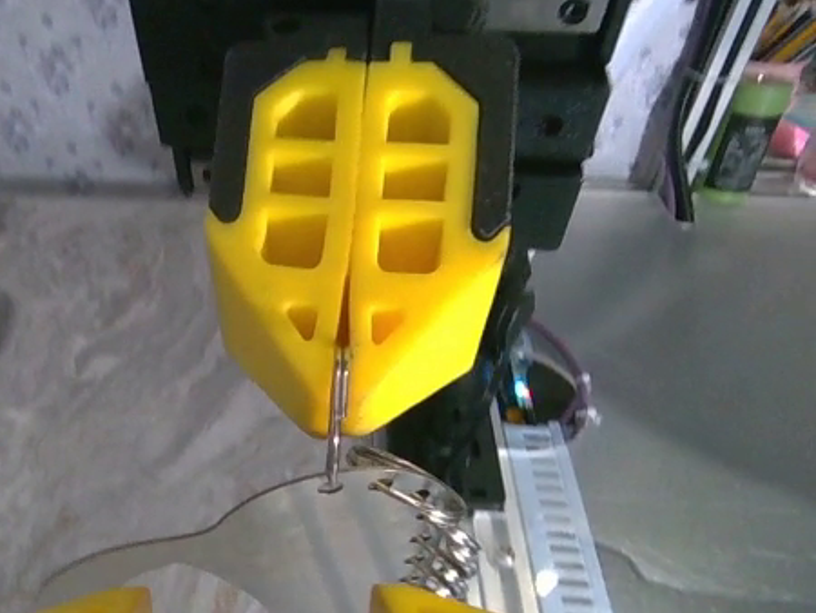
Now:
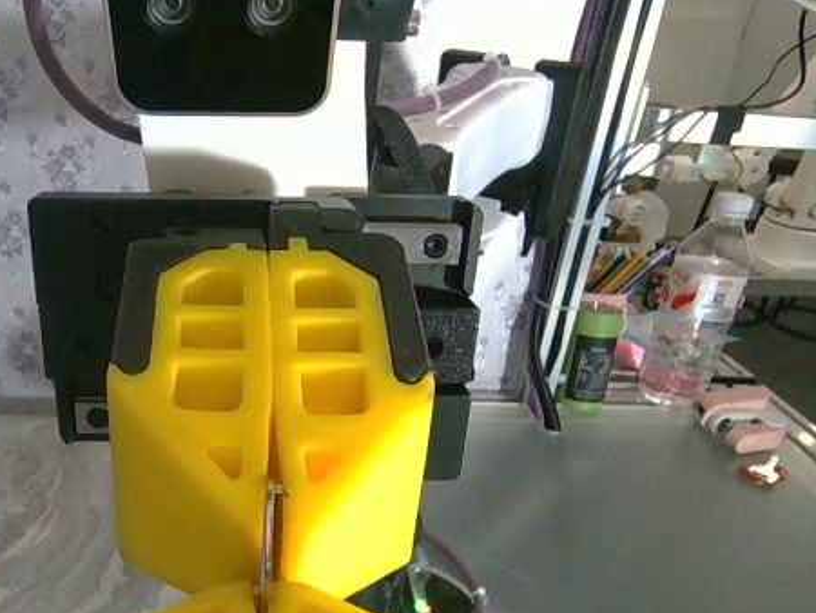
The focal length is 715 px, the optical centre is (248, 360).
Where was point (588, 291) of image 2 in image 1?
[755, 59]
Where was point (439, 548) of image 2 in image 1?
[545, 336]
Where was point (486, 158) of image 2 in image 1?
out of view
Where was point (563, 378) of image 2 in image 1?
[705, 164]
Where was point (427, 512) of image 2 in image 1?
[535, 301]
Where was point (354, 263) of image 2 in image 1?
moved
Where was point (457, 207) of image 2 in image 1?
moved
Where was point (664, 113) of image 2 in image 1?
out of view
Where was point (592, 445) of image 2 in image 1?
[727, 239]
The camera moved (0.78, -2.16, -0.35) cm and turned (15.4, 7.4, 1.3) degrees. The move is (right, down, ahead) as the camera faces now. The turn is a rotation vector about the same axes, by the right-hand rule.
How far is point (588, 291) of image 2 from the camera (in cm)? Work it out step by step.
In image 1: (755, 59)
Lens distortion: too large to triangulate
Estimated depth ≈ 74.3 cm
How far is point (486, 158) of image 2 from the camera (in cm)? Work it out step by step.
In image 1: out of view, so can't triangulate
Estimated depth ≈ 40.8 cm
